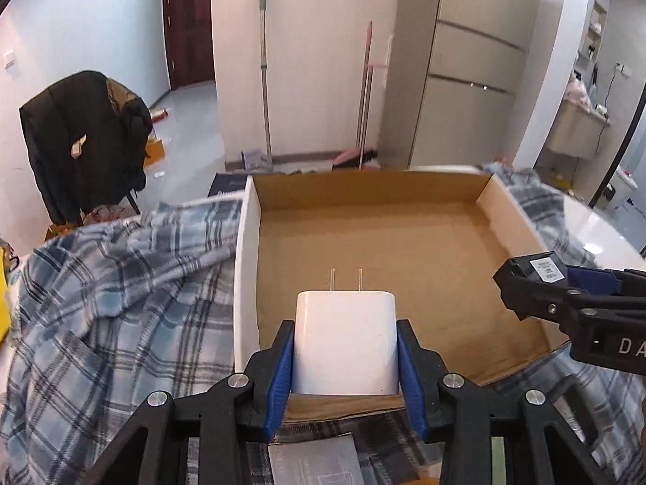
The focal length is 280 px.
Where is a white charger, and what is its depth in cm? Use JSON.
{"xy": [346, 353], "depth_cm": 9.8}
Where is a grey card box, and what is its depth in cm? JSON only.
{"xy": [318, 481], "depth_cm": 10.9}
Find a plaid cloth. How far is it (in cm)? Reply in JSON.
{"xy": [123, 312], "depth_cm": 17.2}
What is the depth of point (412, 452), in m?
0.14
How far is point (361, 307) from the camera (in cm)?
10.7
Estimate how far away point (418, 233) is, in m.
0.25
